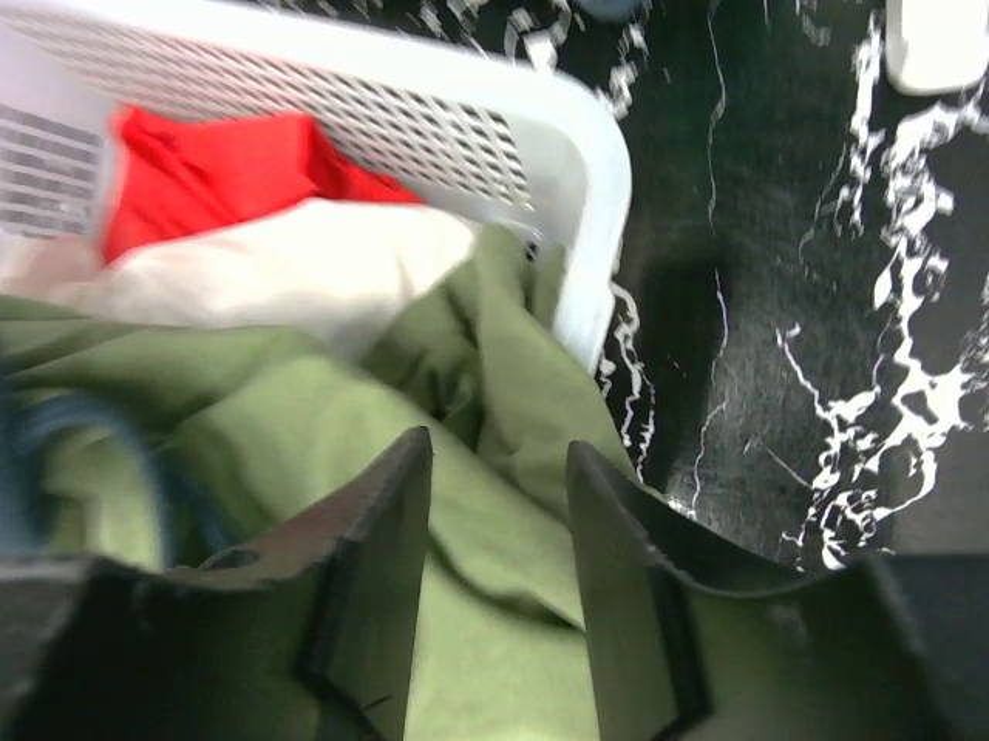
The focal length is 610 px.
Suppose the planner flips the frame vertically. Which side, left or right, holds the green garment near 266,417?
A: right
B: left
B
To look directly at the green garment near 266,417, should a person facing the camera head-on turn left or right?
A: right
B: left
A
